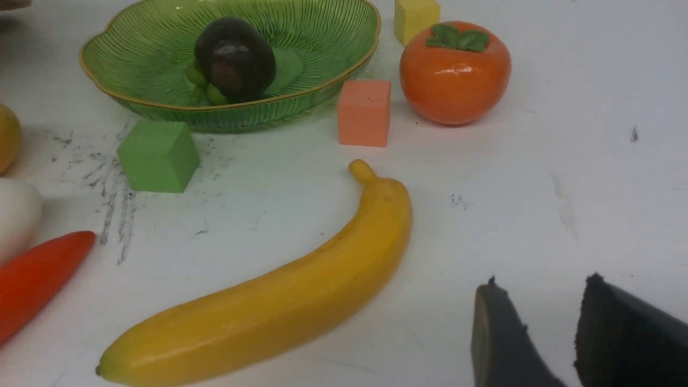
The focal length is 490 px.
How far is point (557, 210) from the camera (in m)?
0.301
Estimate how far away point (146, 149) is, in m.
0.309
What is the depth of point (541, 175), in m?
0.325
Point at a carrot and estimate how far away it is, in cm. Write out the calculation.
Pixel: (36, 273)
Edges: (15, 258), (54, 295)
Apparent size = sqrt((54 - 15)**2 + (295 - 258)**2) = 54 px
Actual size ~ 2.7 cm
Depth = focal length * actual size / apparent size = 490 * 2.7 / 54 = 24.5 cm
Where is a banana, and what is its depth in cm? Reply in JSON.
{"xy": [233, 328], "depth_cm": 21.6}
